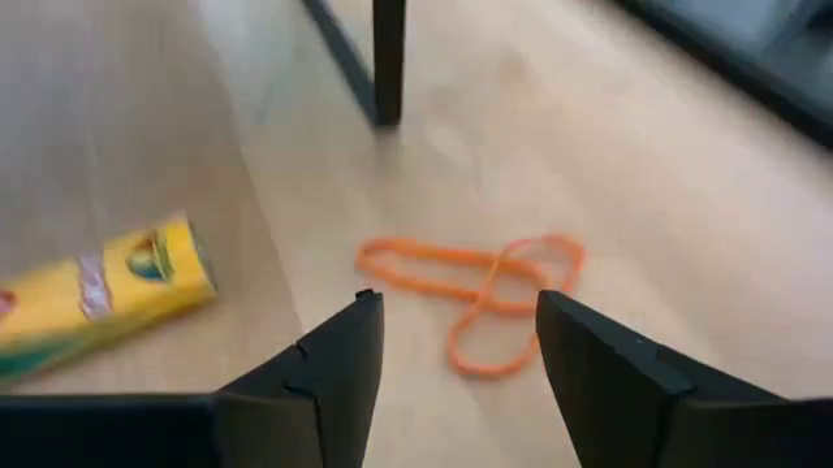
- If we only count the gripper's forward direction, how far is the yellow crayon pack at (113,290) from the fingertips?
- 1.3 in.
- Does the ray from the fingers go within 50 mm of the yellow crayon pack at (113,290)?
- No.
